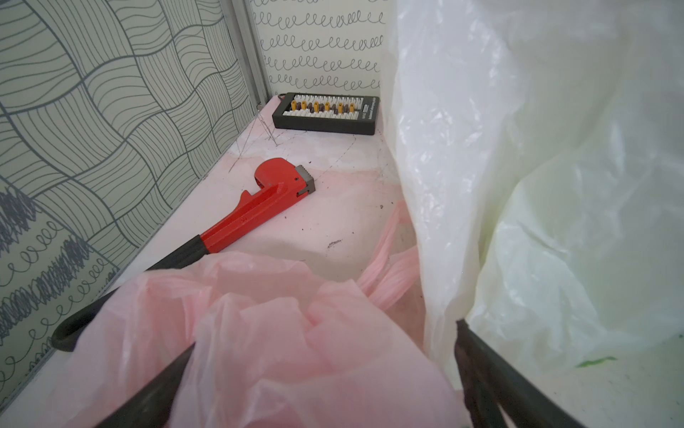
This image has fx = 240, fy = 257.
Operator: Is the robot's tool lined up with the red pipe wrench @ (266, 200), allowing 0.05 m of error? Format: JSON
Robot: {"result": false}
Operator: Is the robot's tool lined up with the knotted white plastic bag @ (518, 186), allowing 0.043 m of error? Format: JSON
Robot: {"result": false}
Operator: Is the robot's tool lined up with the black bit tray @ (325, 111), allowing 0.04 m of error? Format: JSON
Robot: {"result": false}
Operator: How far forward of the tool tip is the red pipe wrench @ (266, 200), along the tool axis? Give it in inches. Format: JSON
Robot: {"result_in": 5.8}
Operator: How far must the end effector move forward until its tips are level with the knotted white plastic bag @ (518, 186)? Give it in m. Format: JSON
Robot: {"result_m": 0.031}
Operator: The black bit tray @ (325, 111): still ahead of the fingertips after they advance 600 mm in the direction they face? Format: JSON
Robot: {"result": false}
